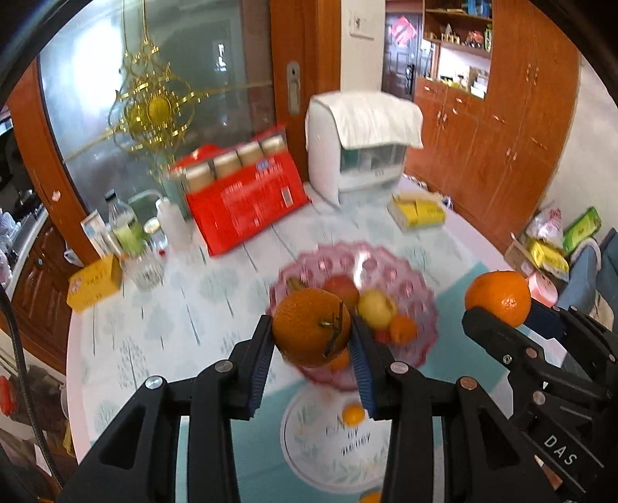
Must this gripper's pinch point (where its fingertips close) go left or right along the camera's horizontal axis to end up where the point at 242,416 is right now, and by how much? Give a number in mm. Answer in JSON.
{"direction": "left", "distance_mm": 21}

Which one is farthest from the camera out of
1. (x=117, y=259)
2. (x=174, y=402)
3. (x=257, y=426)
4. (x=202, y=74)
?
(x=117, y=259)

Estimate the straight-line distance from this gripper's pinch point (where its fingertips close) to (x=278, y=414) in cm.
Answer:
26.8

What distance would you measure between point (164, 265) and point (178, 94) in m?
0.423

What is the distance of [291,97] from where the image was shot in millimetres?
526

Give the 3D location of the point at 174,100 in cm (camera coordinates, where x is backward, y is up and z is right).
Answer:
(-39.9, 38.3, -31.6)

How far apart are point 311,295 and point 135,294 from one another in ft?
1.755

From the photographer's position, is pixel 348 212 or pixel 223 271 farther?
pixel 348 212

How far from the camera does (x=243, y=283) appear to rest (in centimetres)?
47.2

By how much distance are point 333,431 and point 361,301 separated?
0.213 m

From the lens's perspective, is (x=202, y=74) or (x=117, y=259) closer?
(x=202, y=74)

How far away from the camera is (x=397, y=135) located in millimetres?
482

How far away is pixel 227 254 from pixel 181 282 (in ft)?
0.411

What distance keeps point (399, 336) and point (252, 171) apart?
1.418 feet

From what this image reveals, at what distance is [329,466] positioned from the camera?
25.1 centimetres

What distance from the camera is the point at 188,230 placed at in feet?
1.805

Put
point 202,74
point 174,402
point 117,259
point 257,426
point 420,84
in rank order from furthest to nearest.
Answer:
point 420,84 → point 117,259 → point 202,74 → point 257,426 → point 174,402

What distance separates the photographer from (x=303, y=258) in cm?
42.8

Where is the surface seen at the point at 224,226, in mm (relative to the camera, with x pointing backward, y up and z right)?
(-482, 76, -177)

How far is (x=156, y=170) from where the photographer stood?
0.514 meters

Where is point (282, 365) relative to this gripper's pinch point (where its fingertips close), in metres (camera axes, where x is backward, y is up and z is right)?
(-0.233, -0.133, -0.041)

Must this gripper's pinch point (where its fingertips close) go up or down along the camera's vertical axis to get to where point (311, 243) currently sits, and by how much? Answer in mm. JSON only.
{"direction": "up", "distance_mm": 78}

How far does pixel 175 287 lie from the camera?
0.465 meters

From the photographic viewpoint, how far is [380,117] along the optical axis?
456 millimetres

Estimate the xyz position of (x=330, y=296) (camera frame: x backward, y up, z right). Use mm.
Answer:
(-110, -16, 11)

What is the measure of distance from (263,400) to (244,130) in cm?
63.8
